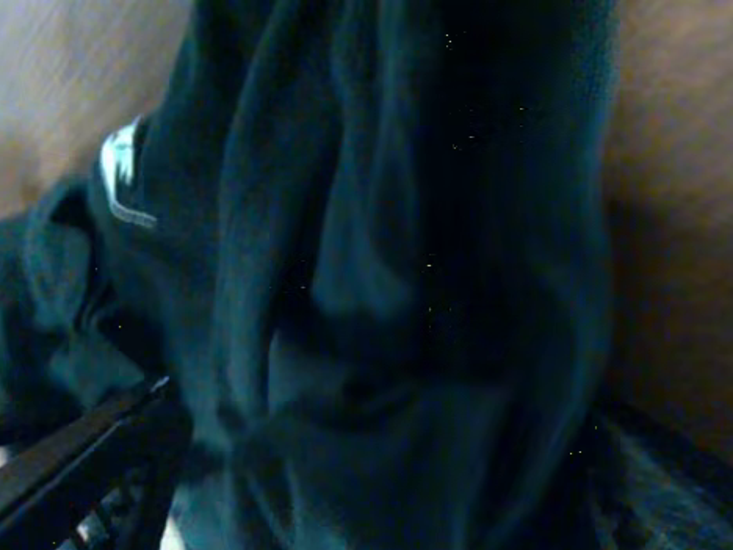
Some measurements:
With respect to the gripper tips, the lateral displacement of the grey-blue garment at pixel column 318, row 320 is 1.1 centimeters to the left.
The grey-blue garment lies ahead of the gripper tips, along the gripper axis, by 3.0 centimeters.
